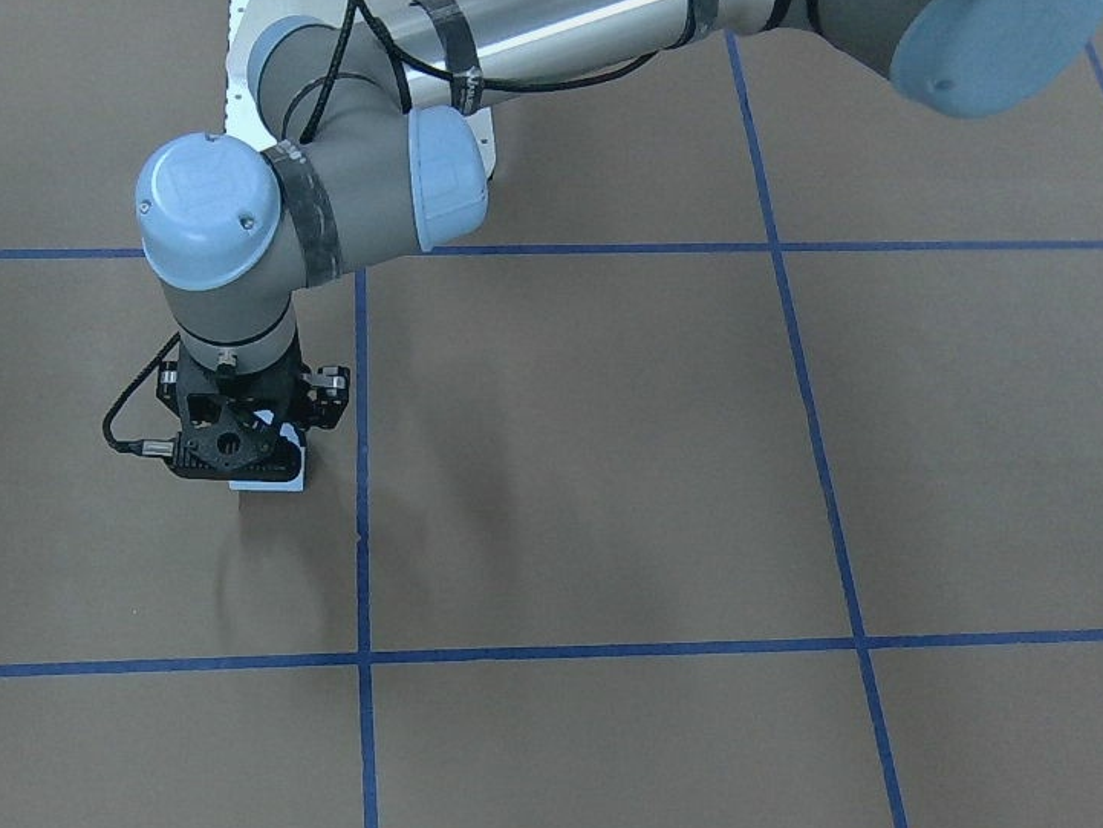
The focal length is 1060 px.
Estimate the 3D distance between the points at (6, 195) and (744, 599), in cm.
77.4
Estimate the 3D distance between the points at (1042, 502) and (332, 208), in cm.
69.6
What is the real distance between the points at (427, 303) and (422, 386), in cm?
9.0
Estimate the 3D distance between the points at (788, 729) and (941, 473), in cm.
28.5
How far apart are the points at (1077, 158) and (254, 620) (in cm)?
95.5
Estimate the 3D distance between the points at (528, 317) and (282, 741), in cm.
44.4
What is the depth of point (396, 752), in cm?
80.5
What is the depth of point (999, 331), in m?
1.002
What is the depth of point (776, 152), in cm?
106.8
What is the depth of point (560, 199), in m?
1.036
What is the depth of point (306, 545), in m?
0.876
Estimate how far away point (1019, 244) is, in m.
1.037
